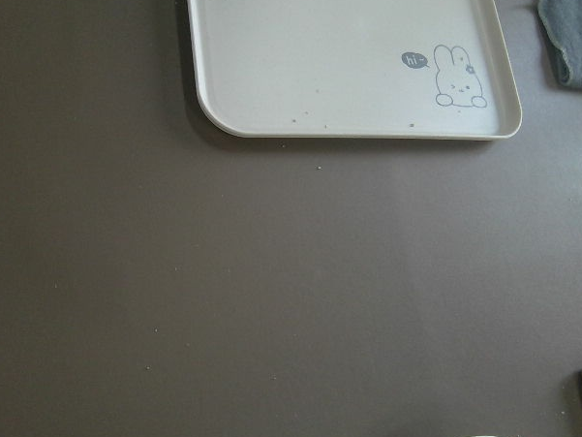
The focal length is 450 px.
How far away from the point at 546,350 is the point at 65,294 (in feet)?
1.256

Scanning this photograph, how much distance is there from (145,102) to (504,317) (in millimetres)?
332

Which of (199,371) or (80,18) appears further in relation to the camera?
(80,18)

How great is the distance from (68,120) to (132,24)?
0.286 ft

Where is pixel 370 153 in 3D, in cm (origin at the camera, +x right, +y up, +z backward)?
(6.5, 5.3, -37.1)

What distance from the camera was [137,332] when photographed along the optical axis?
0.903ft

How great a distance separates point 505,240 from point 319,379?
214 mm

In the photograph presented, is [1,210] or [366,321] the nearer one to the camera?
[1,210]

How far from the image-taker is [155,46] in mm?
323

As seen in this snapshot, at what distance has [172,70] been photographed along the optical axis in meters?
0.324

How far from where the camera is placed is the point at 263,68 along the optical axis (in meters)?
0.351

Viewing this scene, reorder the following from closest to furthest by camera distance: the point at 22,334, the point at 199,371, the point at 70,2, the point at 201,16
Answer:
the point at 22,334 → the point at 199,371 → the point at 70,2 → the point at 201,16

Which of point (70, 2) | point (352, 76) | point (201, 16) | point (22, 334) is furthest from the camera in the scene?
point (352, 76)

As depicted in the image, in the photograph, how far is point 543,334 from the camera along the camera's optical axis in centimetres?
39.4

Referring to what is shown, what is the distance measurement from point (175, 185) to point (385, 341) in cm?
19.0

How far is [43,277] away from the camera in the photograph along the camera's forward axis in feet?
0.865

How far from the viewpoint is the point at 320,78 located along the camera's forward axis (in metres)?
0.368

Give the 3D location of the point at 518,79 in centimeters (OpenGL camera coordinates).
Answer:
(23.0, 14.0, -45.9)

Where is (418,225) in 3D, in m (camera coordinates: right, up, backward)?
(0.105, -0.006, -0.372)

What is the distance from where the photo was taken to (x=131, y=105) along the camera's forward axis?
307mm

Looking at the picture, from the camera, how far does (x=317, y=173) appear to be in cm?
34.8

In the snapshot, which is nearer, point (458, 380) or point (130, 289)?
point (130, 289)

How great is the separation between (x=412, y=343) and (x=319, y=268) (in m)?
0.093
